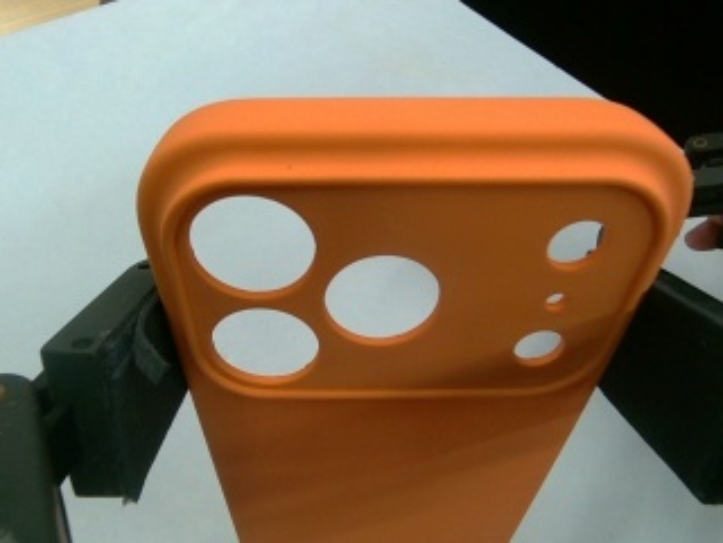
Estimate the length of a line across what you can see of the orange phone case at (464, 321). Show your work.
Physical size ≈ 7.0 cm
Edge pixels: (172, 321), (626, 321)
Size in pixels = 626 - 172 = 454 px
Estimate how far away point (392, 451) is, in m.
0.093
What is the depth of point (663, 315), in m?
0.072
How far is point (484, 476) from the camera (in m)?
0.098
